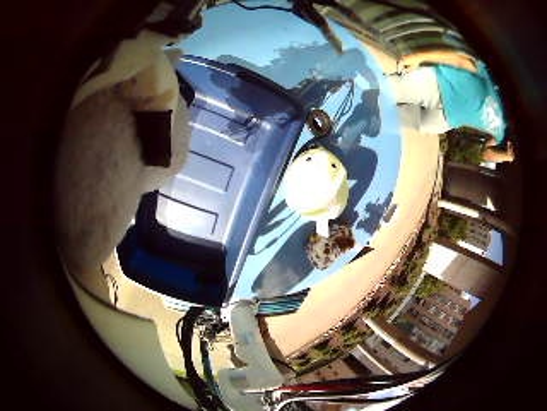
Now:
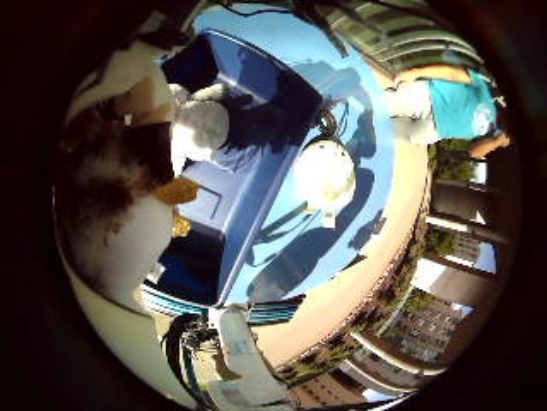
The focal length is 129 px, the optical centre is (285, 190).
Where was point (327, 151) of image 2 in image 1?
[314, 164]
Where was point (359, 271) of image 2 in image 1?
[370, 259]
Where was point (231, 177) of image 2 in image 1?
[223, 196]
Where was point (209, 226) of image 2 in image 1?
[210, 240]
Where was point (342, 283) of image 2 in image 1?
[353, 271]
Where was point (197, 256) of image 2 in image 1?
[204, 264]
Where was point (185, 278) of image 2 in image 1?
[195, 284]
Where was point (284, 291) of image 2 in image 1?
[287, 288]
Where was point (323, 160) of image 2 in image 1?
[310, 175]
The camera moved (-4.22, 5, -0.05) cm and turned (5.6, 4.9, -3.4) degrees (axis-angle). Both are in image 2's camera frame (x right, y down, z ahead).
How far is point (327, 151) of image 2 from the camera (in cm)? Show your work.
Match in image 1: (314, 164)
Lens distortion: small
Corrected for the turn = (314, 164) rotated by (-5.6, -4.9, 3.4) degrees = (303, 179)
Parallax in y = 179 − 151 = 28 px
Pixels from centre = 179 − 190 = -11 px
Depth = (focal length × move down − pixels from centre × move ahead) ÷ parallax = (129 × 5 − (-11) × (-0.05)) ÷ 28 = (645 − 0.55) ÷ 28 = 644.45 ÷ 28 = 23.0 cm
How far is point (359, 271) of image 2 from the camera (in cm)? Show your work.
Match in image 1: (370, 259)
Lens distortion: too large to triangulate
Depth ≈ 228.3 cm
